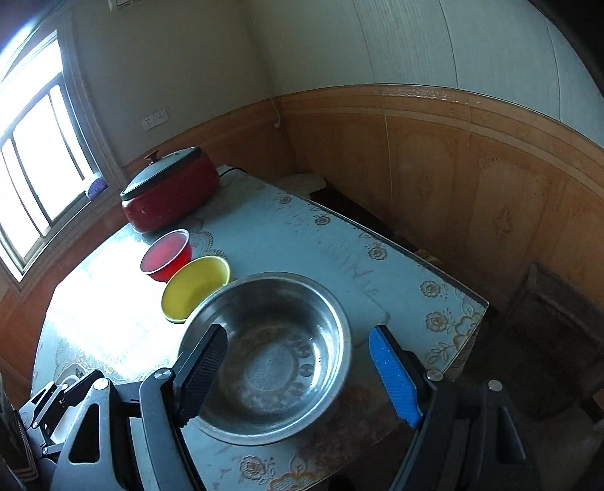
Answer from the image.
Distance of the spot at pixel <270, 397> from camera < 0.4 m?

Yep.

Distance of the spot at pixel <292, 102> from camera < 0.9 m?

Nope.

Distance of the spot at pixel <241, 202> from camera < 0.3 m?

Nope.

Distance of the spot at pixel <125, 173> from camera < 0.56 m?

Nope.

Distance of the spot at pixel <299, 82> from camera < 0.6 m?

Nope.

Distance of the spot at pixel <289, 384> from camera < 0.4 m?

Yep.

